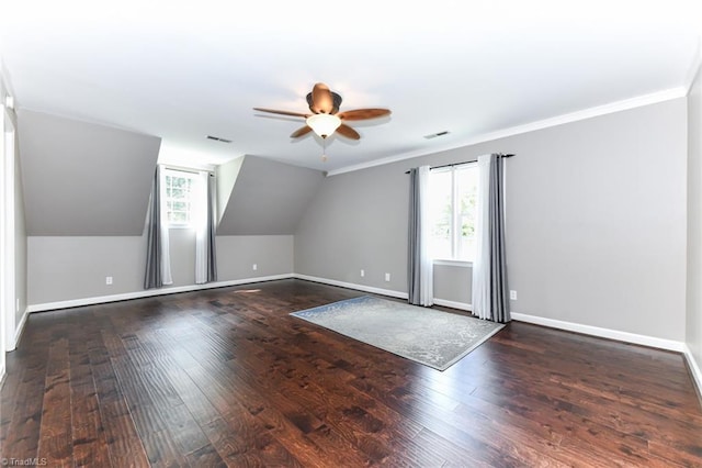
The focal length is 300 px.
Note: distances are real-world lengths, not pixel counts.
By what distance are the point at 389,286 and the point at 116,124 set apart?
4652 mm

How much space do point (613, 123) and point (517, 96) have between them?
124cm

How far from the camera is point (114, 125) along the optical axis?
3801 millimetres

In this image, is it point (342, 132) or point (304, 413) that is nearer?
point (304, 413)

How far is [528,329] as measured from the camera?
3.68 meters

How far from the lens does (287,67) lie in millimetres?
2447

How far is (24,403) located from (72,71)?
8.36 feet

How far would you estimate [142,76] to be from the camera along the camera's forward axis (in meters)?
2.59

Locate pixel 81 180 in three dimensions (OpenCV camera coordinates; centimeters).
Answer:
(-374, -74, 422)

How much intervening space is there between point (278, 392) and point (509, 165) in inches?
151

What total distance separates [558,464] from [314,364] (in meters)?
1.84

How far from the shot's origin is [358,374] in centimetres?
256

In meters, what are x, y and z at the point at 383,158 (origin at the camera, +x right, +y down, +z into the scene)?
(0.59, -1.37, 5.54)

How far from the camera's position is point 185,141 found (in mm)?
4426

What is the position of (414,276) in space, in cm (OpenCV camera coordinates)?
(102, 68, 491)

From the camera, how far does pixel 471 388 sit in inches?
91.3

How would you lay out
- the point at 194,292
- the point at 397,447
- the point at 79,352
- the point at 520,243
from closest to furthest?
the point at 397,447 < the point at 79,352 < the point at 520,243 < the point at 194,292

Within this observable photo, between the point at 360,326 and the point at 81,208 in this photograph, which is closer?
the point at 360,326

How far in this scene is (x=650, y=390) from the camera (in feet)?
7.45

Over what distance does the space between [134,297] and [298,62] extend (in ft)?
16.5

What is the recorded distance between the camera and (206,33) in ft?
6.63

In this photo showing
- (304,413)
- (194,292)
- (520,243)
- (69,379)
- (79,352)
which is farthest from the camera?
(194,292)

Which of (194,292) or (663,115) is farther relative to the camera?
(194,292)
